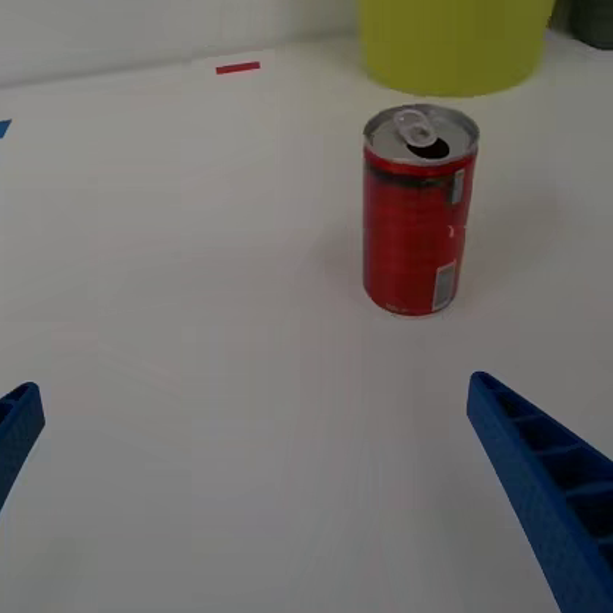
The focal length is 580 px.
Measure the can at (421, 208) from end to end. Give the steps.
Real span ≈ 11.1 cm
Endpoints: (421, 103), (421, 316)
Span in the image = 316 - 103 = 213 px
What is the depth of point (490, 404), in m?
0.129
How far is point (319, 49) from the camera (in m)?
0.605
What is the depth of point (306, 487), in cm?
23.6
